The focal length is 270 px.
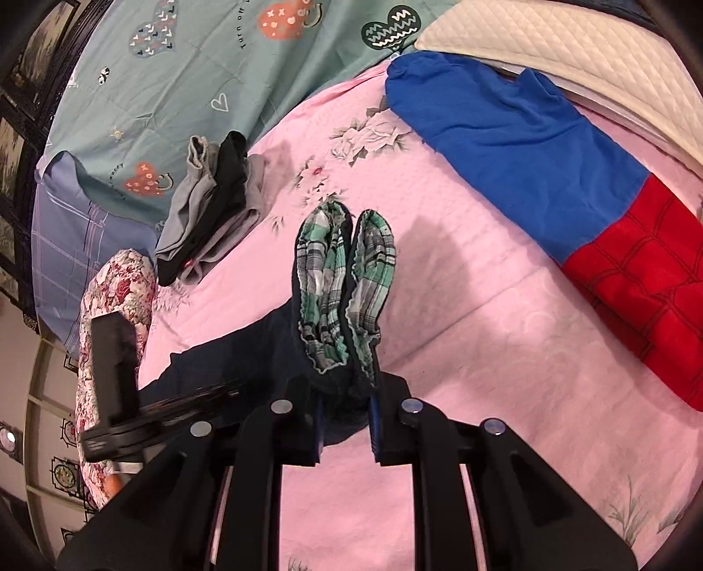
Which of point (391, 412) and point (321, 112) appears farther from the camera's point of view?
point (321, 112)

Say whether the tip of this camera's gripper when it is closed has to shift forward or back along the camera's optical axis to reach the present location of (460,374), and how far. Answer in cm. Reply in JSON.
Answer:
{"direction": "forward", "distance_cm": 3.4}

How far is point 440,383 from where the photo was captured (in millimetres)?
168

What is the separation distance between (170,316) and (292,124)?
1.731 feet

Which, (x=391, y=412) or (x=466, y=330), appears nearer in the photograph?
(x=391, y=412)

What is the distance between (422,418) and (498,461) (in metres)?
0.027

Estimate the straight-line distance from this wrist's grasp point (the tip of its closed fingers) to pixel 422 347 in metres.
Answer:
0.082

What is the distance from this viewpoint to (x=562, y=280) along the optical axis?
5.74 inches

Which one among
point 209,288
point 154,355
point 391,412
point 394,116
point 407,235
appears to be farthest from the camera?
point 154,355

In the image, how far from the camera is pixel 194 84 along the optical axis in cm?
41.3

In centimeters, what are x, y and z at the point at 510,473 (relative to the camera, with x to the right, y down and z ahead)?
(4.0, 4.6, 4.6)

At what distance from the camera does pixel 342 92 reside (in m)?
0.456

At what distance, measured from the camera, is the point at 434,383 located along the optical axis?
0.560 feet

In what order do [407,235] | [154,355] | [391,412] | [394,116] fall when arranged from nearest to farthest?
[391,412] < [407,235] < [394,116] < [154,355]

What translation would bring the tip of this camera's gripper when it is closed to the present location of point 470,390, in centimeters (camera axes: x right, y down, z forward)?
(7.7, 3.0, 2.3)

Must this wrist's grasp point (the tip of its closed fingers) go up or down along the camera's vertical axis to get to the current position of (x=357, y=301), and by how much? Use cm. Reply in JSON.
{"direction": "up", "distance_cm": 3.1}

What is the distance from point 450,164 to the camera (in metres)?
0.248

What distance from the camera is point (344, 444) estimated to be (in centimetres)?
18.2

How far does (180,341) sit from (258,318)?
268mm

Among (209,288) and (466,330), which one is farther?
(209,288)

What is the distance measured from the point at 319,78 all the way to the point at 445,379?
625 mm

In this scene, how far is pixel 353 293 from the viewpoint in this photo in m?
0.107

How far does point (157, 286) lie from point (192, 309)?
15.06 inches

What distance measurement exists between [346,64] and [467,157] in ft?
1.480

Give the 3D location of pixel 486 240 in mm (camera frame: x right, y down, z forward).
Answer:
(113, -38, 199)

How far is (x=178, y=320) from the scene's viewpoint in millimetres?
510

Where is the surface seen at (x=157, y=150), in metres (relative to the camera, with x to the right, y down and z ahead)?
(-0.502, -0.362, 0.513)
